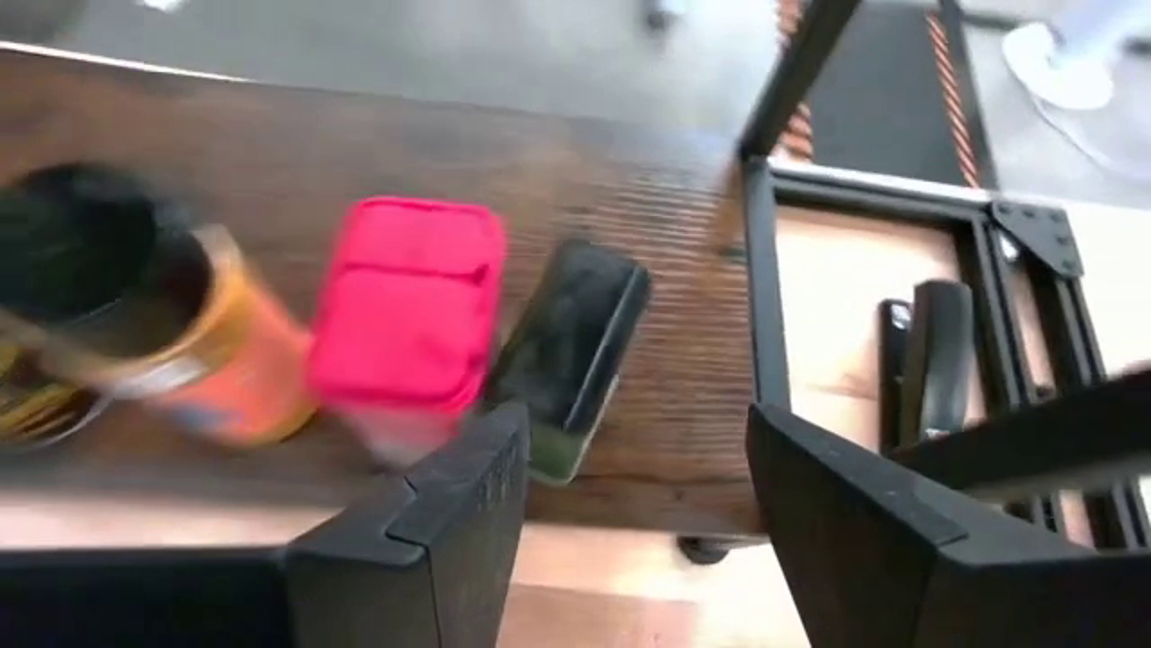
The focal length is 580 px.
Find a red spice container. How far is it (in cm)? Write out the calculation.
Location: (409, 296)
Edge pixels: (317, 316), (491, 345)
Size in pixels = √((491 − 317)² + (345 − 316)²) = 176 px
Real size ≈ 4.5 cm
Distance from the camera = focal length × real size / size in pixels = 580 × 4.5 / 176 = 14.8 cm
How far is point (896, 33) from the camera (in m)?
1.756
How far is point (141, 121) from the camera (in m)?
0.267
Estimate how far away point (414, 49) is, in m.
1.512
